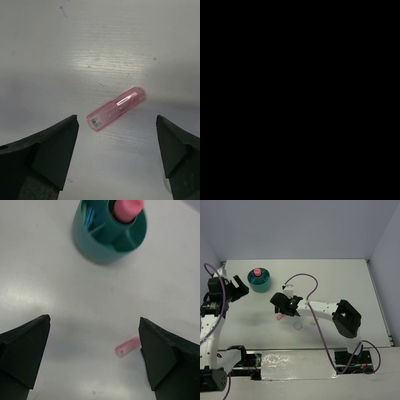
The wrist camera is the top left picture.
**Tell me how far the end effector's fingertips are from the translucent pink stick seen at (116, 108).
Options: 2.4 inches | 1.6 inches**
2.4 inches

